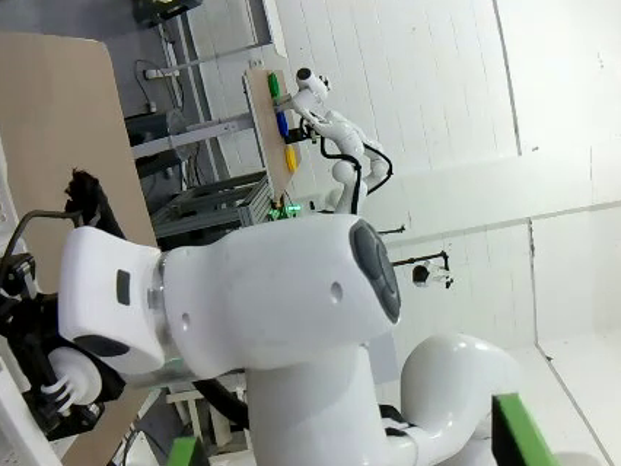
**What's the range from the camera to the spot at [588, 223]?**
3.803 meters or so.

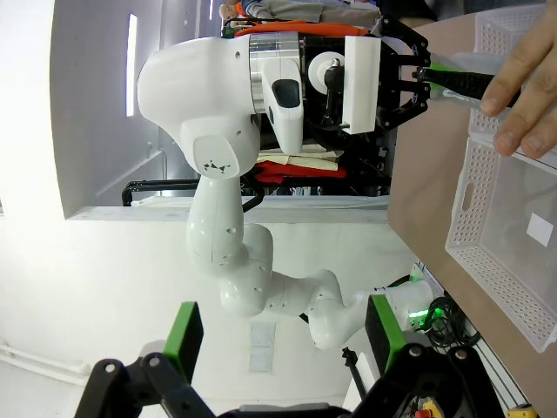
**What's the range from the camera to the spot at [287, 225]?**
1.871 meters or so.

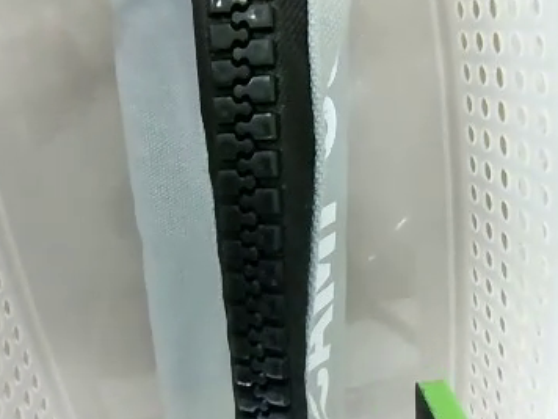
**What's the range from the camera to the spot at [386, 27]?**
0.208 meters or so.

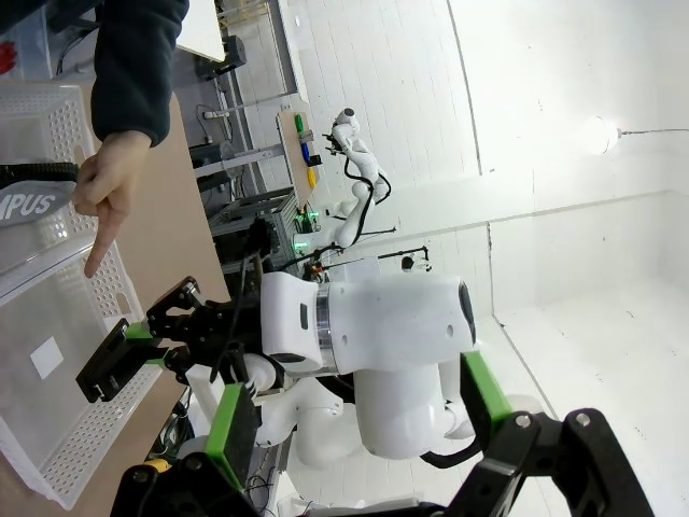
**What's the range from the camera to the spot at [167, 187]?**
0.769 meters or so.

